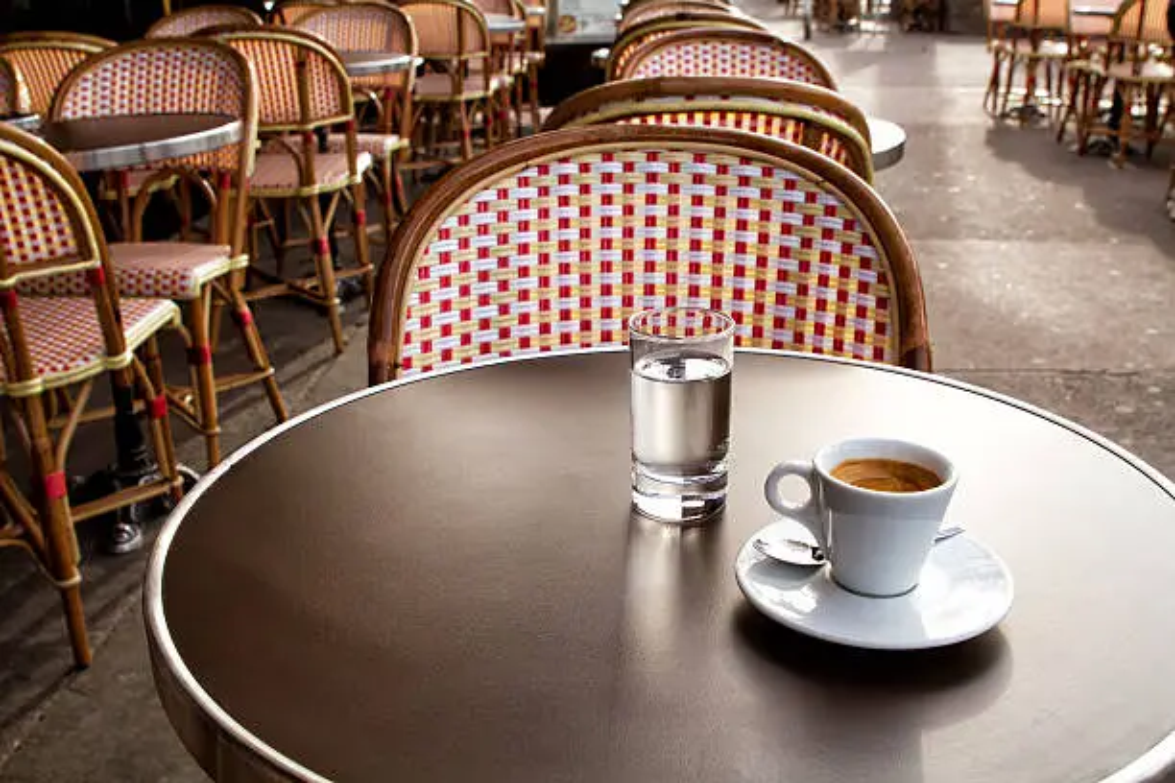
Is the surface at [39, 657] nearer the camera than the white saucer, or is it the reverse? white saucer
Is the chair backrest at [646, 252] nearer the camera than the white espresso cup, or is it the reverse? white espresso cup
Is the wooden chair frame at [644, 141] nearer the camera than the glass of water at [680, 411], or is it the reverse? glass of water
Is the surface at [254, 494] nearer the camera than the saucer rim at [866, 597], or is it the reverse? saucer rim at [866, 597]
